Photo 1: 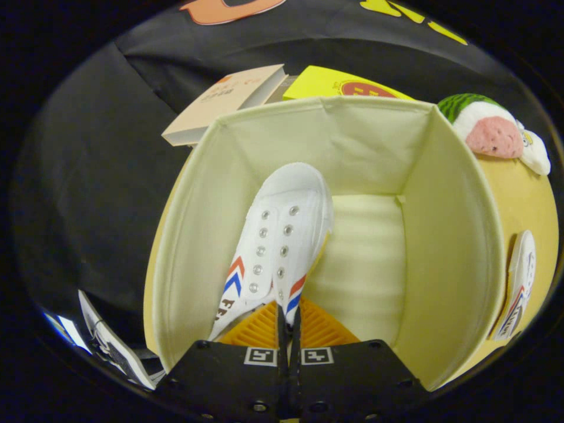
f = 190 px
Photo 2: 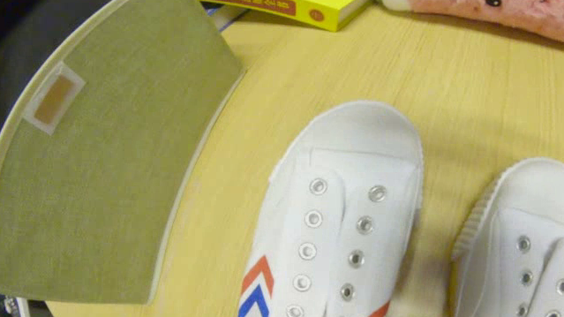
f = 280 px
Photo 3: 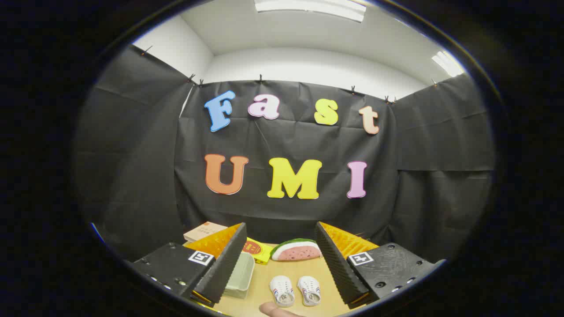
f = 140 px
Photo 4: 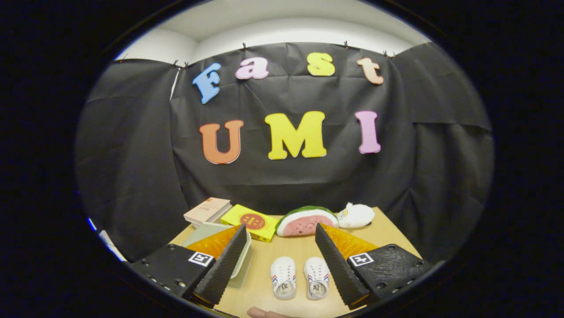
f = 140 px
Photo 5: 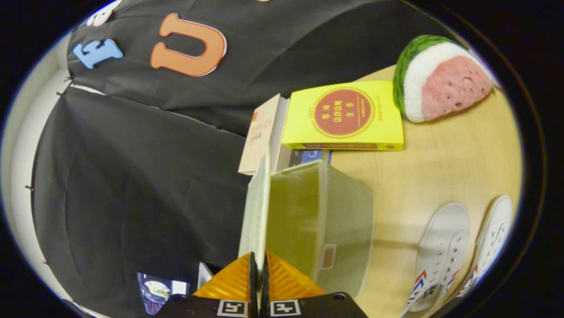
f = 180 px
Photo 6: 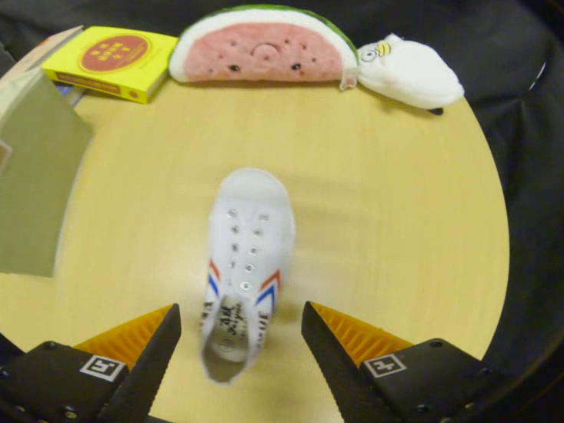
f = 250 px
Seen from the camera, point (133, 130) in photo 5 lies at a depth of 65.7 cm.
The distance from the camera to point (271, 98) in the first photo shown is 28.4 cm.
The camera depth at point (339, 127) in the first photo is 13.9 cm.
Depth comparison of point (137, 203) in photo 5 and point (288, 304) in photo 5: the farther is point (137, 203) in photo 5.
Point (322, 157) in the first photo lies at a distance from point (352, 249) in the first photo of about 12.5 cm.
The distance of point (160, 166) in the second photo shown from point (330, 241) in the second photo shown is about 15.6 cm.
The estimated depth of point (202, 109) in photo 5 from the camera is 72.5 cm.
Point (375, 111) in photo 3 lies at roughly 100.2 cm from the camera.
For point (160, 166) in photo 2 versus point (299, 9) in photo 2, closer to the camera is point (160, 166) in photo 2.
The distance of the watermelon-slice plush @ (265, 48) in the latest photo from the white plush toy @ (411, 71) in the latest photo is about 22.3 cm.
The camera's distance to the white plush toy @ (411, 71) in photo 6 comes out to 27.7 cm.
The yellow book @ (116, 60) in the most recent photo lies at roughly 26.6 cm from the camera.
